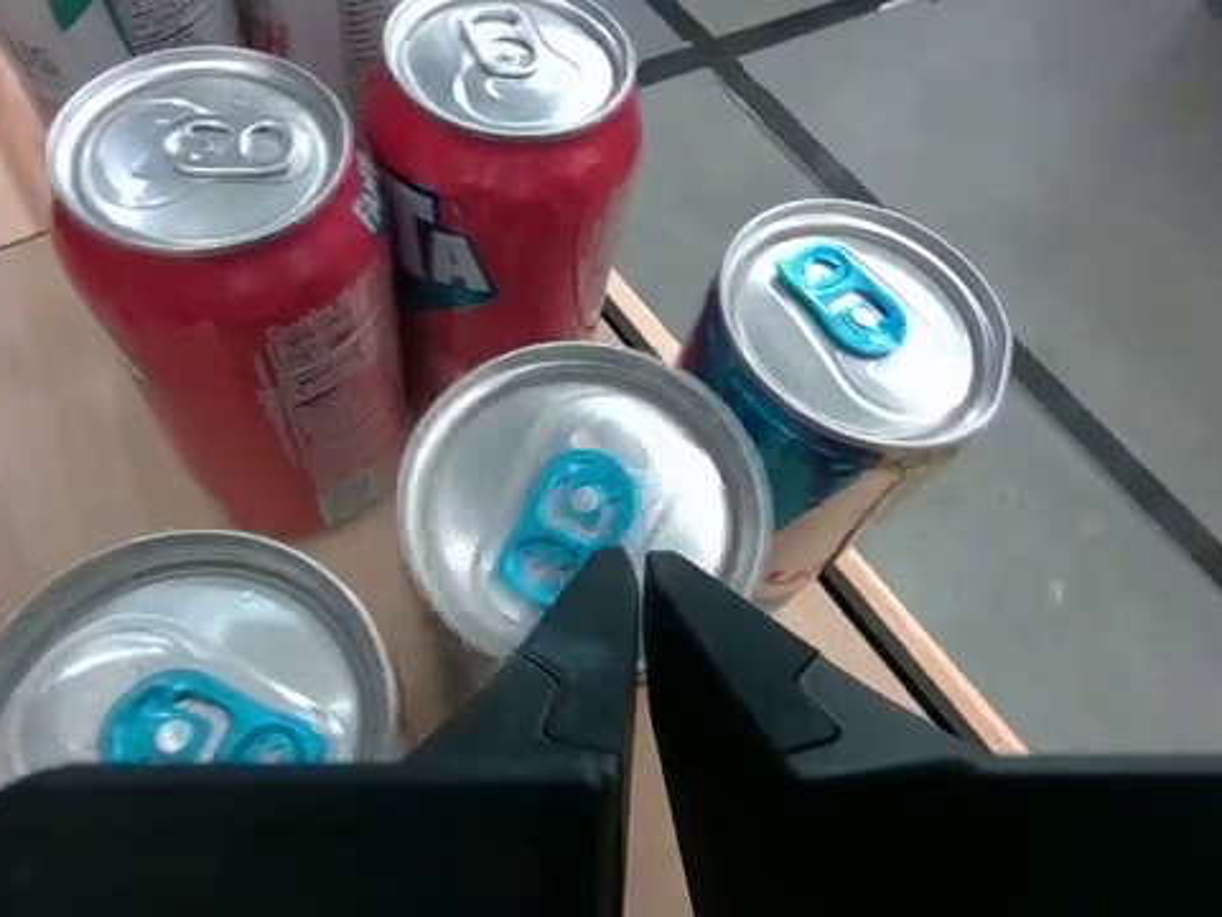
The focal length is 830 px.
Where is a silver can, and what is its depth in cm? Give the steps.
Position in the image: (576, 454)
Opposite edges: (400, 534), (747, 442)
Size in the image = sqrt((747 - 400)^2 + (534 - 442)^2) = 359 px
True size ≈ 5.3 cm
Depth = focal length * true size / size in the image = 830 * 5.3 / 359 = 12.3 cm
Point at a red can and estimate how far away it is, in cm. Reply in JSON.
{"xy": [220, 240], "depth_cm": 14.4}
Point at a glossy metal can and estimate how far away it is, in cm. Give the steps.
Position in the image: (849, 347)
Opposite edges: (720, 269), (912, 483)
Size in the image = sqrt((912 - 720)^2 + (483 - 269)^2) = 288 px
True size ≈ 4.8 cm
Depth = focal length * true size / size in the image = 830 * 4.8 / 288 = 13.8 cm
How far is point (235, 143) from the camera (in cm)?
15.5
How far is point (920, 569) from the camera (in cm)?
124.8
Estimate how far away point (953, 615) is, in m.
1.22
